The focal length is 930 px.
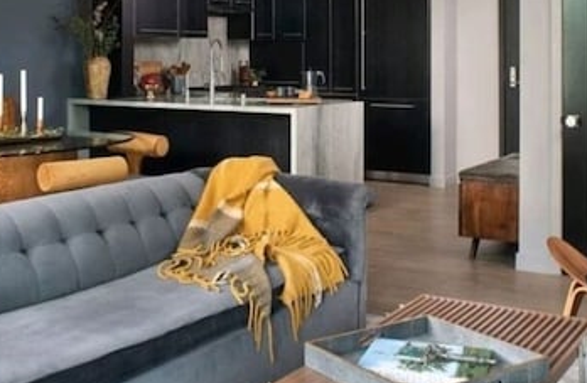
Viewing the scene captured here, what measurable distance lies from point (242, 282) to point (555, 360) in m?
1.17

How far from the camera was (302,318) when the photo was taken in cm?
353

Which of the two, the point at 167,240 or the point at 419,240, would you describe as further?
the point at 419,240

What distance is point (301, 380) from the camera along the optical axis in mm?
2366

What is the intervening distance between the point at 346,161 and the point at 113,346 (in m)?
4.93

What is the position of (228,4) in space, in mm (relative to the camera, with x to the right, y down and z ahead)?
(-651, -1874, 9278)

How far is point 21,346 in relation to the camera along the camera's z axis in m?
2.57

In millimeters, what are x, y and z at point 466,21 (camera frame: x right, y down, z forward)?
(1743, -1720, 9415)

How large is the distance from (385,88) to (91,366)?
23.9 feet

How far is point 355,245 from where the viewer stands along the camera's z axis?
12.8 feet

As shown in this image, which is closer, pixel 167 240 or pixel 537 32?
pixel 167 240

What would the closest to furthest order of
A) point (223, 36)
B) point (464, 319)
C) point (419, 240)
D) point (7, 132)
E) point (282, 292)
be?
1. point (464, 319)
2. point (282, 292)
3. point (7, 132)
4. point (419, 240)
5. point (223, 36)

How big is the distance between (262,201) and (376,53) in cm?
587

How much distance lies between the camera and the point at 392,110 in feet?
31.1

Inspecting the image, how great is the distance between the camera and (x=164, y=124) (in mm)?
7526

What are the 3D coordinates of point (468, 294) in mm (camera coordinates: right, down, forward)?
(939, 554, 5042)

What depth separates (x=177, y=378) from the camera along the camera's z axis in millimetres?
2894

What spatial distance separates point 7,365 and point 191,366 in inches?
27.3

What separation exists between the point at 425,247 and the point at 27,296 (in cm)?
367

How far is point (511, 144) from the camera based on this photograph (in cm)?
942

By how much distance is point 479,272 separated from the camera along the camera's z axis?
5.56 meters

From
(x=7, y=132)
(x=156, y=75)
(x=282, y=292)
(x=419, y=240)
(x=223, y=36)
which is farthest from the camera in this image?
(x=223, y=36)

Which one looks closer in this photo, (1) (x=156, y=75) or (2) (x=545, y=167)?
(2) (x=545, y=167)
